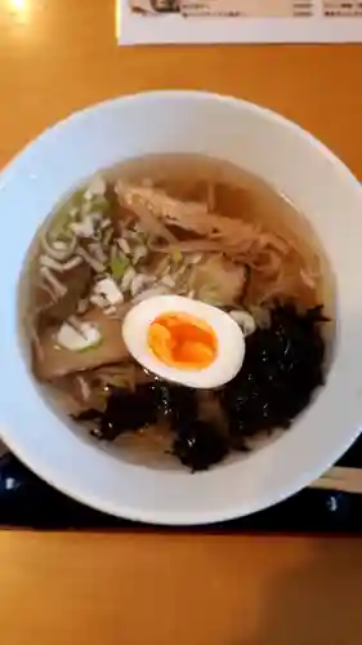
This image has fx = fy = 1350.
Is the spot at pixel x=237, y=176 more than 40 cm from where the picture was taken? Return JSON.
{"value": true}
Is the halved boiled egg more than 40 cm from where the picture was taken? Return JSON.
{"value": true}
Is the orange egg yolk more than 30 cm from where the picture was taken? Return JSON.
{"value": true}
Is the clear soup broth more than 30 cm from where the picture was taken? Return JSON.
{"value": true}
Is the spot at pixel x=144, y=78 more than 50 cm from where the picture was taken? Return JSON.
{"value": true}
Is the spot at pixel x=228, y=545 more than 38 cm from where the picture was taken? Return JSON.
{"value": true}
